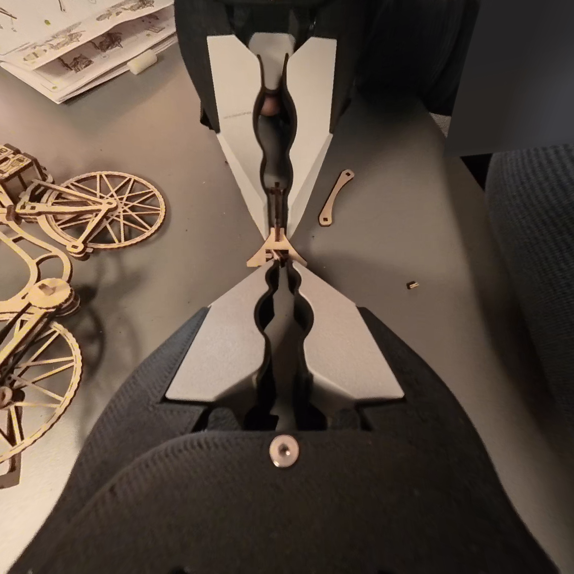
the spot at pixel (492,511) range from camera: 45 mm
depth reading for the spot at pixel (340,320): 90 mm
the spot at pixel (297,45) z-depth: 130 mm
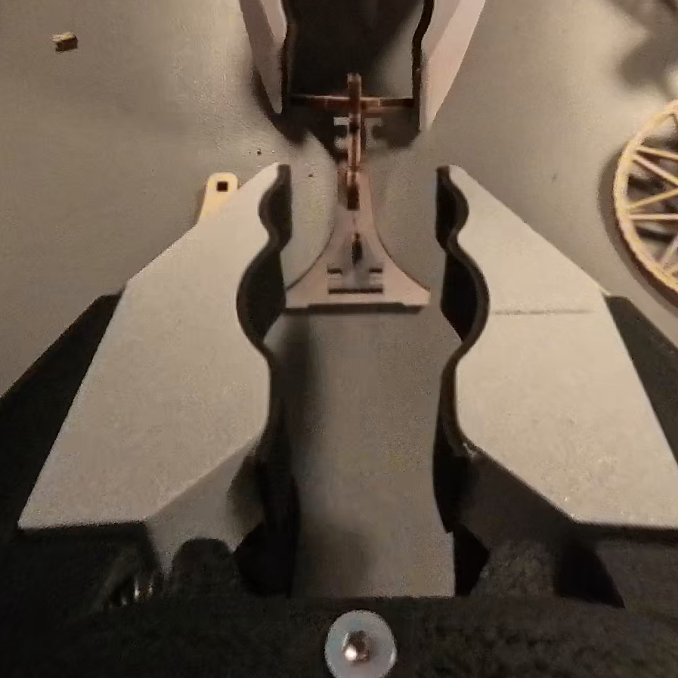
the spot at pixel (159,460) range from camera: 74 mm
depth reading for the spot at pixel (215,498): 73 mm
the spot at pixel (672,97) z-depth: 179 mm
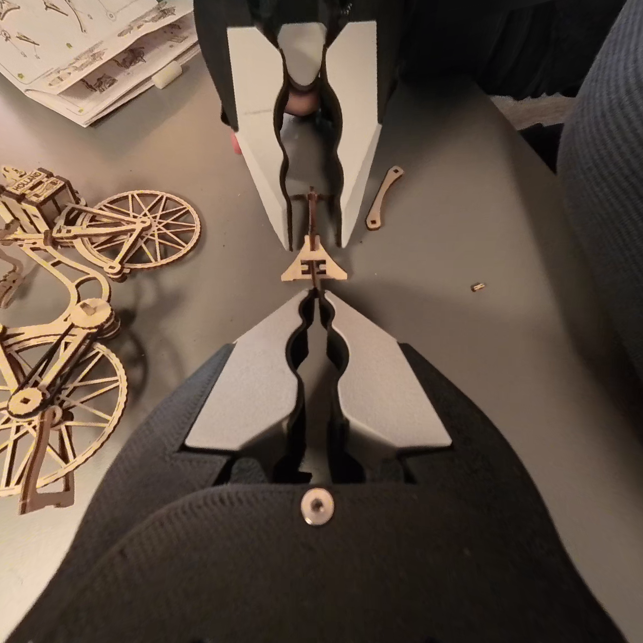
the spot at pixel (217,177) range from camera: 201 mm
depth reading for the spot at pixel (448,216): 182 mm
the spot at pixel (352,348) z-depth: 94 mm
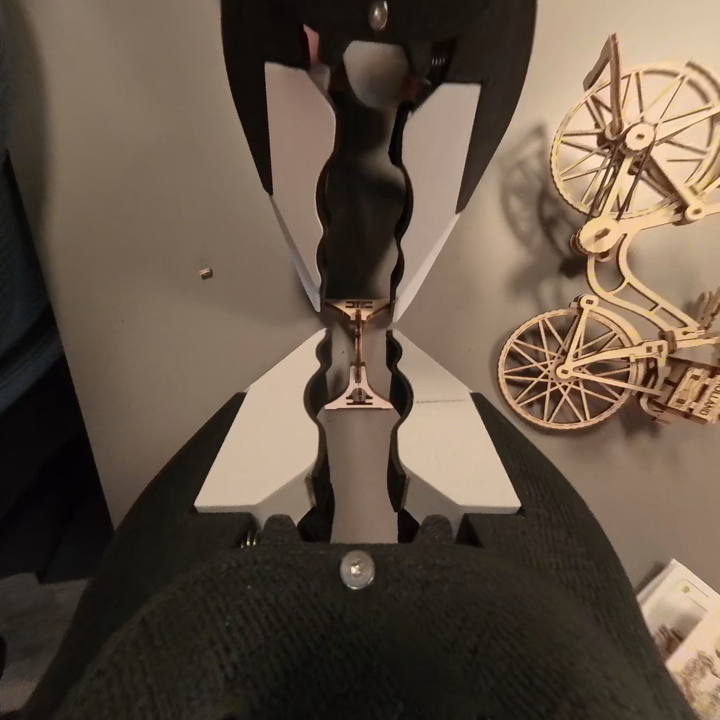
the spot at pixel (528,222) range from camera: 175 mm
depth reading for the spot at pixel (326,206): 140 mm
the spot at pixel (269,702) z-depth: 38 mm
